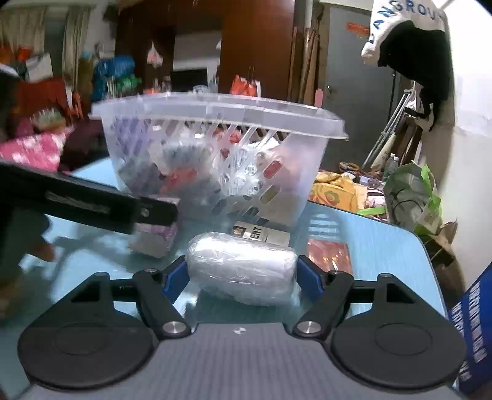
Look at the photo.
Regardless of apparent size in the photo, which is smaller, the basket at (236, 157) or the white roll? the white roll
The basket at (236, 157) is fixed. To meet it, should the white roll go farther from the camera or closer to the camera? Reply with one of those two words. farther
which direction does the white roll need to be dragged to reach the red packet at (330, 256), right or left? right
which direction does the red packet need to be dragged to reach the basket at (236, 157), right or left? left
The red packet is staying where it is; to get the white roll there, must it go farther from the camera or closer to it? farther
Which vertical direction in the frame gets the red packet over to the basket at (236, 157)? up
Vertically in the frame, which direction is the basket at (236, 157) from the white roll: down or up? up
